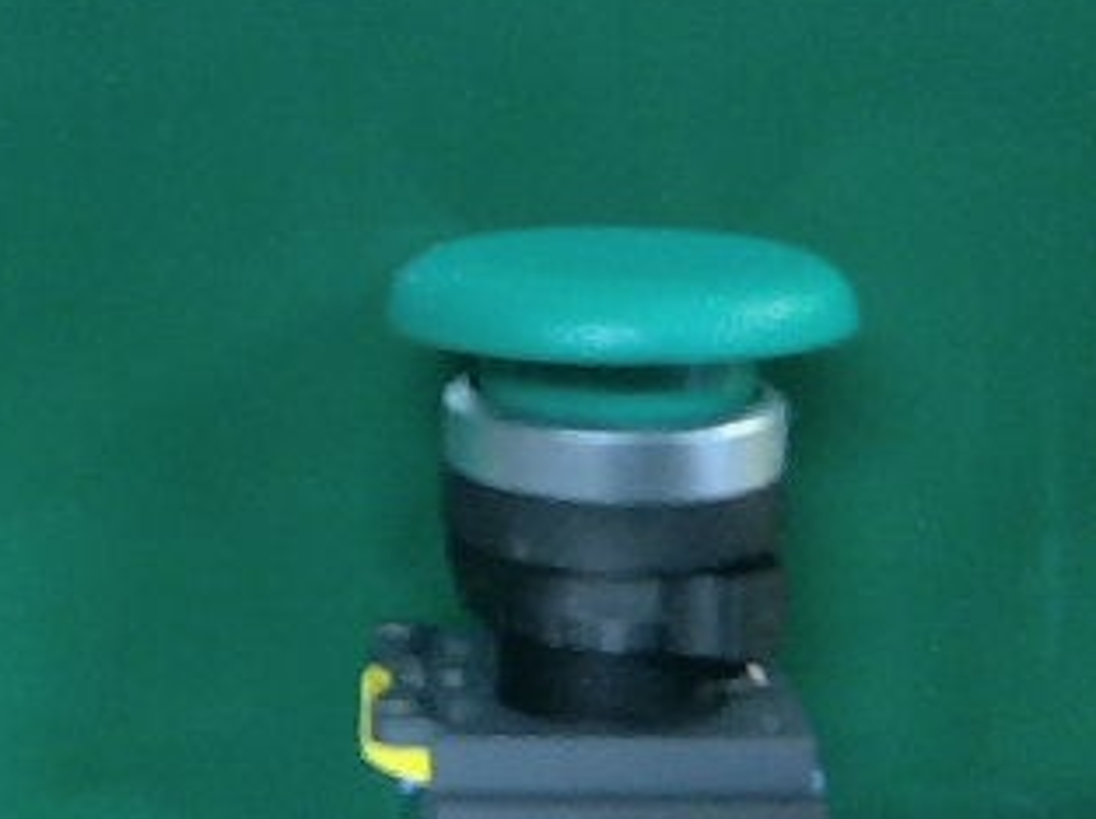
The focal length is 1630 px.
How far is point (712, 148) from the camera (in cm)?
14.9
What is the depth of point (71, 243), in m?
0.150
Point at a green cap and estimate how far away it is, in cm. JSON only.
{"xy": [621, 327], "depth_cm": 13.2}
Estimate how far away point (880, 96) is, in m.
0.148
